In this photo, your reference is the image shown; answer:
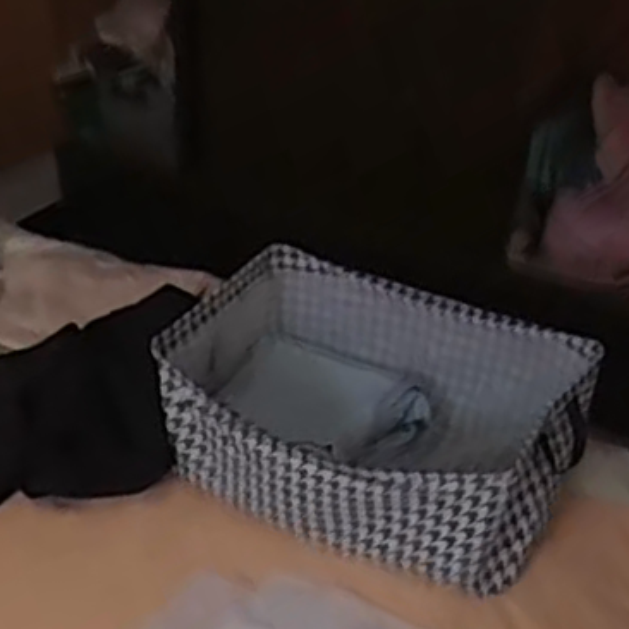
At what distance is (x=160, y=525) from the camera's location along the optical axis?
129.8cm

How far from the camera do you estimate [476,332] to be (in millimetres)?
1485

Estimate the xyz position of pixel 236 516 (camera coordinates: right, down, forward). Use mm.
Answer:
(-96, 248, 1300)

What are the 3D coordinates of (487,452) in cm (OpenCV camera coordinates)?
(25.2, 20.2, 153.2)

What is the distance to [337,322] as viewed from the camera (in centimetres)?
157.3

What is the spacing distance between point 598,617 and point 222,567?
46.5 cm

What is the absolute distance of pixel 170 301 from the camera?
1.38 m

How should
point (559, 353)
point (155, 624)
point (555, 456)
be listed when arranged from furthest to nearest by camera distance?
point (559, 353) > point (555, 456) > point (155, 624)

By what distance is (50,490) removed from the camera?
132.6cm

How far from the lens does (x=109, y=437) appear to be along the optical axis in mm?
1320

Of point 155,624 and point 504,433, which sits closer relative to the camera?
point 155,624

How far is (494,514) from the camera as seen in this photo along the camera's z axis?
1.18 metres

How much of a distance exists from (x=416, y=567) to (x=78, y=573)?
15.77 inches

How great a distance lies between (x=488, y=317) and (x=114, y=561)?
1.948ft

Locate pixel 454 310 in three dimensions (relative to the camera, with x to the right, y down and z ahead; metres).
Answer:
(0.195, -0.006, 1.481)

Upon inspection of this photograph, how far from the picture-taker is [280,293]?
1565 millimetres

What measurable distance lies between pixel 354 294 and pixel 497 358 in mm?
225

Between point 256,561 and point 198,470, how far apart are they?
0.14m

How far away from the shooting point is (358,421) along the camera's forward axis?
4.525 feet

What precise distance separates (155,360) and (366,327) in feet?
1.20

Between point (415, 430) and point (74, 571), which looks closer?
point (74, 571)

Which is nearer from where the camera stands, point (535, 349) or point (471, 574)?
point (471, 574)

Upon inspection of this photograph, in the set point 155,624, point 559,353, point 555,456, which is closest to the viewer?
point 155,624
